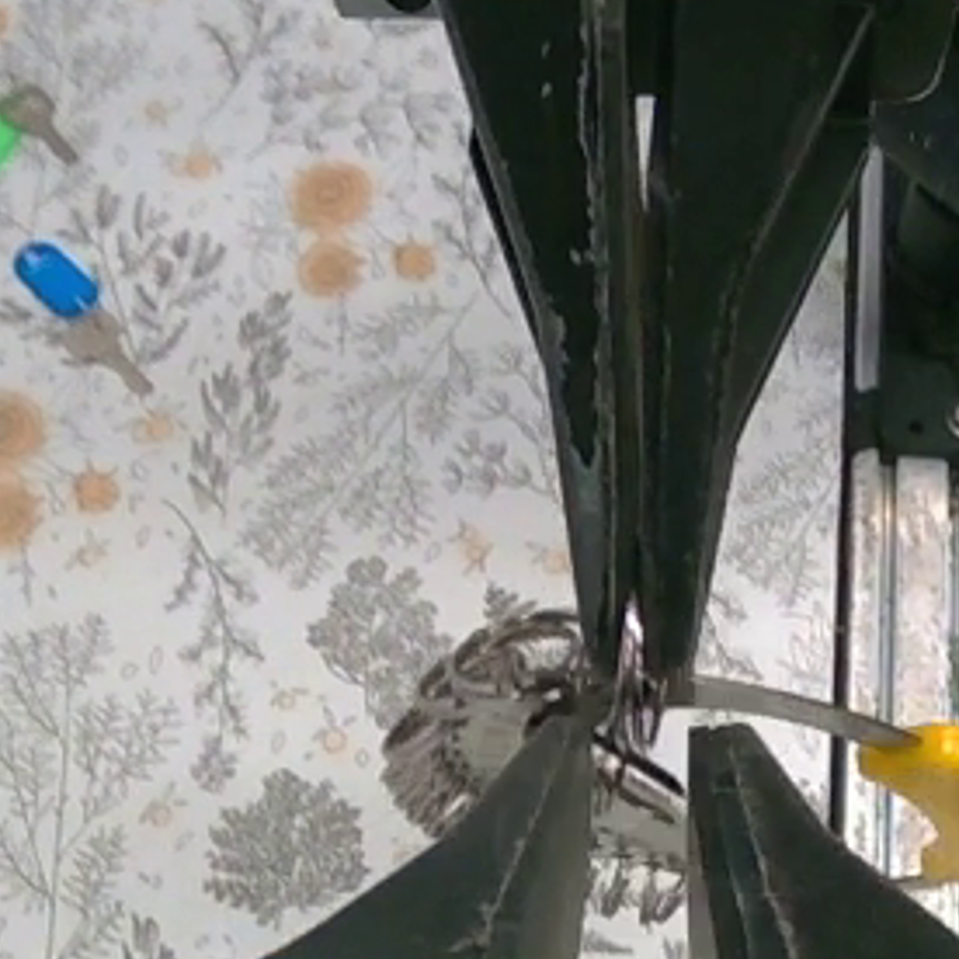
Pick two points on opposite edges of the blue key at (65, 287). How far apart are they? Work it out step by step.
Real span ~ 4.2 cm
Endpoints: (24, 246), (88, 310)
Apparent span = sqrt((88 - 24)**2 + (310 - 246)**2) = 91 px
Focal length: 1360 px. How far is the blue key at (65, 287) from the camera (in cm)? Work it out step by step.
Distance from the camera = focal length * real span / apparent span = 1360 * 4.2 / 91 = 62.8 cm
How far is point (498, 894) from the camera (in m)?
0.092
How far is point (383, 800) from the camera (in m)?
0.530
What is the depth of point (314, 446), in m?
0.586
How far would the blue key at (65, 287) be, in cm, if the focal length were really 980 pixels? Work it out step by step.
Distance from the camera = focal length * real span / apparent span = 980 * 4.2 / 91 = 45.2 cm
